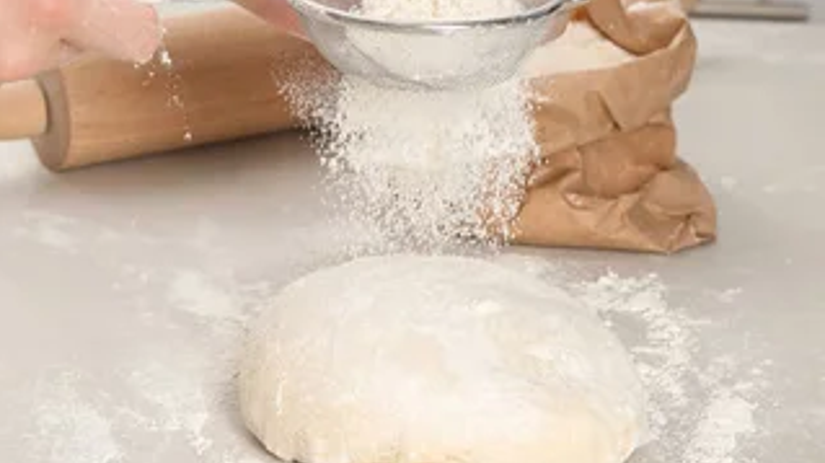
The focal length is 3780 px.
Prompt: What is the direct line distance between the ball of dough at pixel [438, 378] and the wooden rolling pin at pixel [109, 102]? A rough figure will do.
Response: They're about 1 foot apart.

